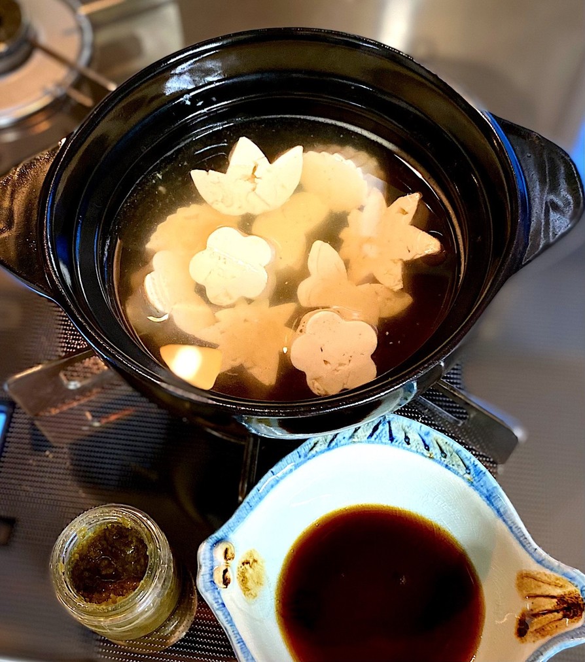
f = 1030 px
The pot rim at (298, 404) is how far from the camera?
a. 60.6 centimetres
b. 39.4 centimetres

b

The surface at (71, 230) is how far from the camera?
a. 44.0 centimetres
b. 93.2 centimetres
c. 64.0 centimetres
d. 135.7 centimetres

a

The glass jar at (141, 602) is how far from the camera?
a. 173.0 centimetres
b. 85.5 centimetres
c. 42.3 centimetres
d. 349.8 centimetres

c

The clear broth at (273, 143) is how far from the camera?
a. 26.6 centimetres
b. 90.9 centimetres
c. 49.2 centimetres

c

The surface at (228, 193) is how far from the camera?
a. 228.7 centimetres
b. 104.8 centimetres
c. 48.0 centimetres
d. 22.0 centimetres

c

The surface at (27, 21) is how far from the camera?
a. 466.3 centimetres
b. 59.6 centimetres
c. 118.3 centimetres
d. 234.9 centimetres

b

